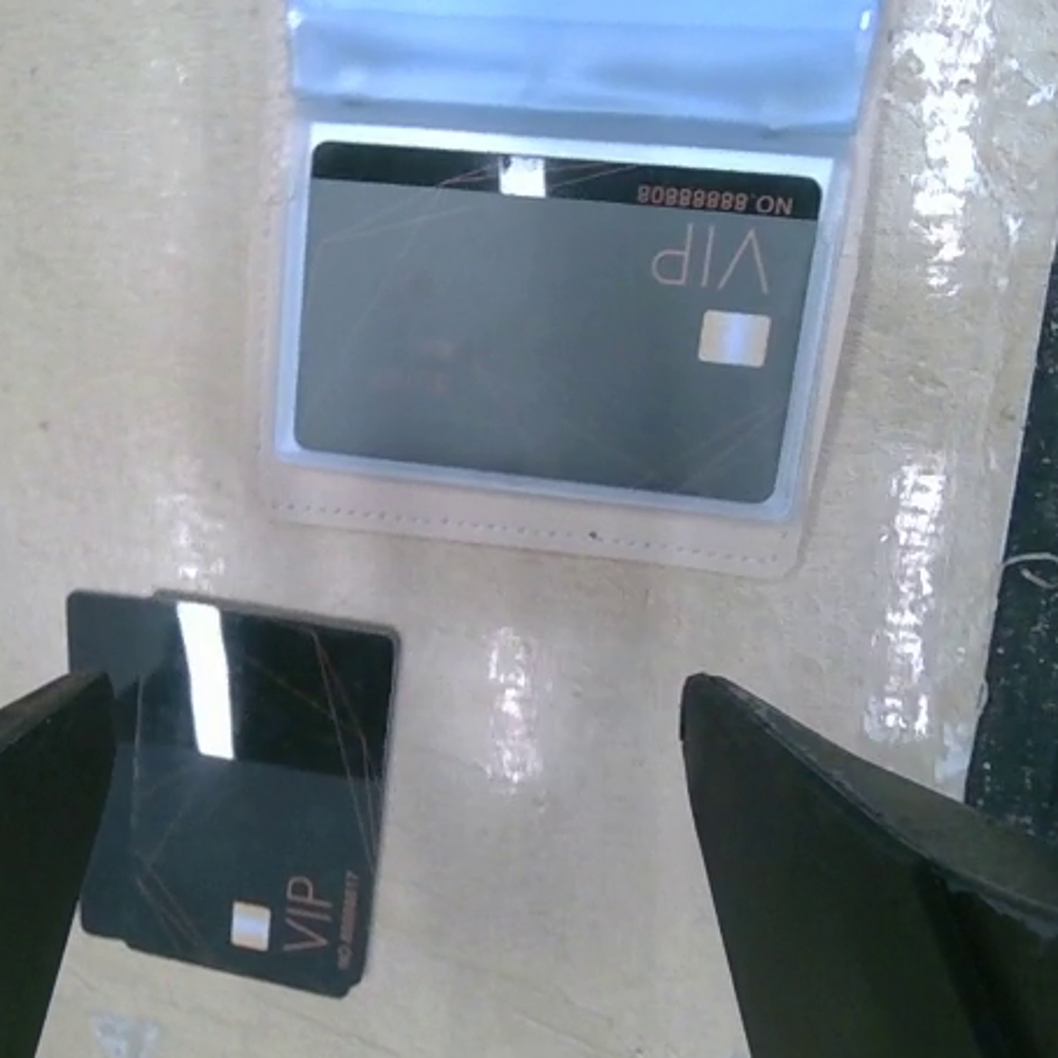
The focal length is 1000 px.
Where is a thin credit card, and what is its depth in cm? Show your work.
Position in the image: (551, 301)
Opposite edges: (302, 301), (801, 342)
Apparent size = sqrt((801 - 302)**2 + (342 - 301)**2) = 501 px
Physical size ~ 8.6 cm
Distance = focal length * physical size / apparent size = 1000 * 8.6 / 501 = 17.2 cm
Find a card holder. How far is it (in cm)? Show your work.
Position in the image: (579, 140)
Opposite edges: (285, 238), (850, 273)
Apparent size = sqrt((850 - 285)**2 + (273 - 238)**2) = 566 px
Physical size ~ 9.6 cm
Distance = focal length * physical size / apparent size = 1000 * 9.6 / 566 = 17.0 cm
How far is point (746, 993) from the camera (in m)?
0.116
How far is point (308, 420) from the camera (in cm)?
18.3
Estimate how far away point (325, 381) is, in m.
0.181
